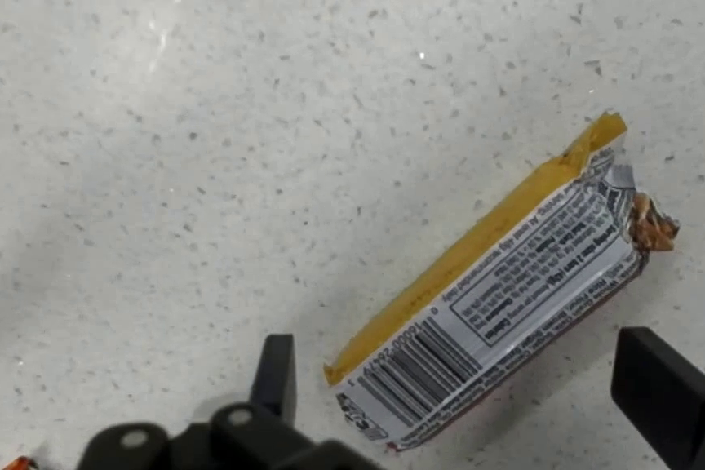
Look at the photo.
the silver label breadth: 0.034 meters
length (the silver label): 0.112 meters
